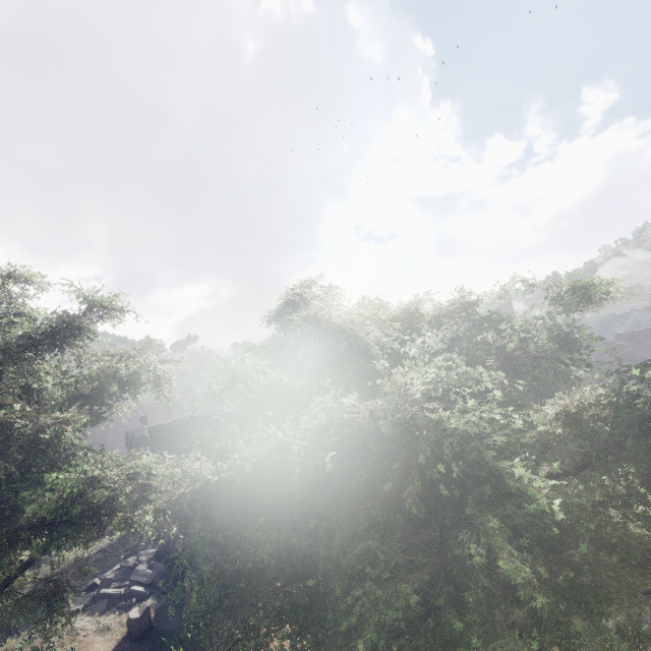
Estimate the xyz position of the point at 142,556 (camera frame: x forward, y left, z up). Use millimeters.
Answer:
(11328, 6354, -8054)

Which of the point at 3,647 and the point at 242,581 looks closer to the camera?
the point at 242,581

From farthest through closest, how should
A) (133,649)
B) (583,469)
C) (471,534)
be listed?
(133,649) → (583,469) → (471,534)

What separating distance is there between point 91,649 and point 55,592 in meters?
4.65

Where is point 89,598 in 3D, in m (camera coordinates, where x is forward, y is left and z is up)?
(9.95, 7.23, -8.34)

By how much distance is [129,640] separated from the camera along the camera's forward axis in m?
8.35

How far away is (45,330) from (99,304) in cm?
115

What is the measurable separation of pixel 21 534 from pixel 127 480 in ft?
6.21

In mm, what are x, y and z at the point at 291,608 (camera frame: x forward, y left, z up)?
(4543, 476, -3954)

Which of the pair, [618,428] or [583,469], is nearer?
[618,428]

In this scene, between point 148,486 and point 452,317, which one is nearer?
point 148,486

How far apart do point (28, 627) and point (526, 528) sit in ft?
45.7

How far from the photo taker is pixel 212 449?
3.22 metres

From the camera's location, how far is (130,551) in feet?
39.5

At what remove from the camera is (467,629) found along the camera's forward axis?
302 cm

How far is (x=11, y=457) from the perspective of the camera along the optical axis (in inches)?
192

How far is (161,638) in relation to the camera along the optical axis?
26.1ft

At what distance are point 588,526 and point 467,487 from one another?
93cm

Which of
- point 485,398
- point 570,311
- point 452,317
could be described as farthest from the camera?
point 452,317

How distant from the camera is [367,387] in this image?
453 centimetres

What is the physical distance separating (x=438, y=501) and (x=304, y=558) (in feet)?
13.2

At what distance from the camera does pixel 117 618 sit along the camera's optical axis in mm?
9094

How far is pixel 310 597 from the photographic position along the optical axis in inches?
184
